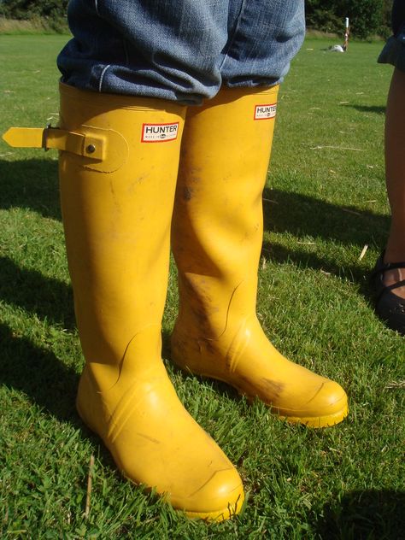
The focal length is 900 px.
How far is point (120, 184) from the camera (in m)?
0.98
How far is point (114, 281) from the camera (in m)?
1.02
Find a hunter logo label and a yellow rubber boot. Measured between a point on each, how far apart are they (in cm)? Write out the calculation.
Hunter logo label: pixel (159, 132), depth ≈ 98.4 cm
Yellow rubber boot: pixel (233, 260), depth ≈ 114.8 cm
Offset across the image ≈ 16.2 cm
Depth offset = 114.8 - 98.4 = 16.4 cm
Total distance = sqrt(offset across the image^2 + depth offset^2) = sqrt(16.2^2 + 16.4^2) = 23.1 cm
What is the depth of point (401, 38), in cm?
143.9
